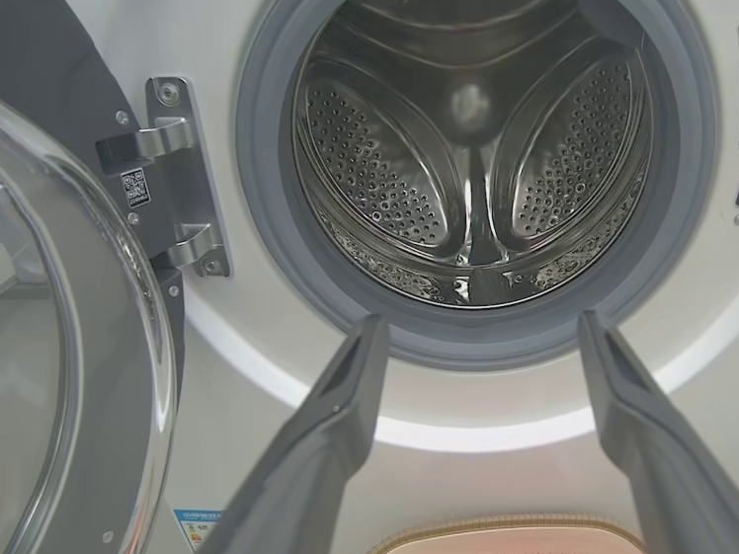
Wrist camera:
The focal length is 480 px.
Operator: How distant is point (117,30) from point (709,187) in cm? A rough figure will do. Tell me briefly.
Robot: That's roughly 39 centimetres.
Operator: Need the closer of point (199,364) and point (207,498) to the camera. Tell me briefly.
Robot: Point (199,364) is in front.
Operator: What's the z-distance of point (505,529) from the camera in cm? A rough figure will do. Tell me briefly.
Robot: 44 centimetres, roughly.
Operator: Range to point (721,210) in cm? A rough figure will do. Tell me briefly.
Robot: Around 30 centimetres.
Operator: Estimate the real-world distance between point (199,364) and point (654,184). I need it in cm. A rough figure will do. Tell me briefly.
Robot: I get 37 centimetres.
Operator: Is point (117,30) less than 24 centimetres away from where the picture was taken? Answer yes or no.
Robot: No
